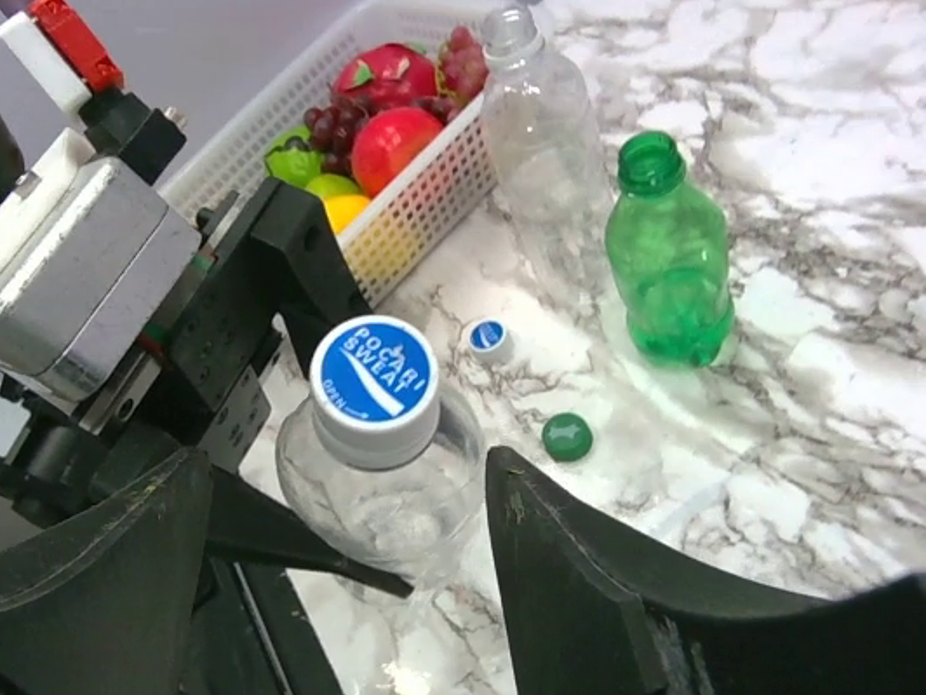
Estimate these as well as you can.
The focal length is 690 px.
Out of the white basket @ (x=448, y=178) and the green cap @ (x=568, y=439), which is farther from where the gripper's fingertips are?
The white basket

If you compare how far the green bottle @ (x=665, y=230) and the blue-and-white cap @ (x=375, y=370) are from the gripper's fingertips, which one is farther?
The green bottle

